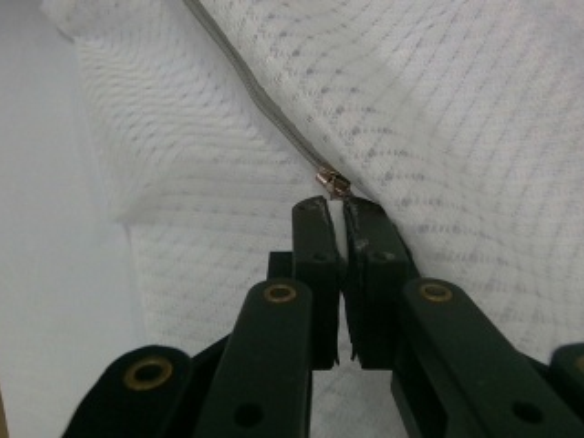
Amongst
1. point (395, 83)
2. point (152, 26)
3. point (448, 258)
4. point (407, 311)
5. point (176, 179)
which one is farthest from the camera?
point (152, 26)

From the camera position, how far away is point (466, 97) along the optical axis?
0.125m

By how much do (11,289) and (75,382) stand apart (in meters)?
0.053

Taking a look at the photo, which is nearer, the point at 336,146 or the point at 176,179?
the point at 336,146

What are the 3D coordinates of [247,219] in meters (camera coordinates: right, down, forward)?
(-0.014, 0.000, 0.131)

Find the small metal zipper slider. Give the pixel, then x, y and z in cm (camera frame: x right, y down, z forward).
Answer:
[333, 185], at (1.1, -0.9, 10.5)

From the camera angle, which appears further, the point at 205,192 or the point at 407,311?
the point at 205,192

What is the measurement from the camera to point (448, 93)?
127 mm

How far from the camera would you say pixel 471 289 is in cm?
8.6

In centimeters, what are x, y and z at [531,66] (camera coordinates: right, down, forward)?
(7.5, -4.8, 12.0)

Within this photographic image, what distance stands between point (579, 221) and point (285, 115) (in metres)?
0.088

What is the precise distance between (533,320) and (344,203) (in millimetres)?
51

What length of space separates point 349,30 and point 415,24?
0.026 metres

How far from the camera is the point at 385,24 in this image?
0.141 m

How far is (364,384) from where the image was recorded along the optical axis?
94 mm

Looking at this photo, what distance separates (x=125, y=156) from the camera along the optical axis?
16.3 centimetres

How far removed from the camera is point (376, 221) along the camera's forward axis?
88 mm

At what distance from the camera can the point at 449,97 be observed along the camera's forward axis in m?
0.126
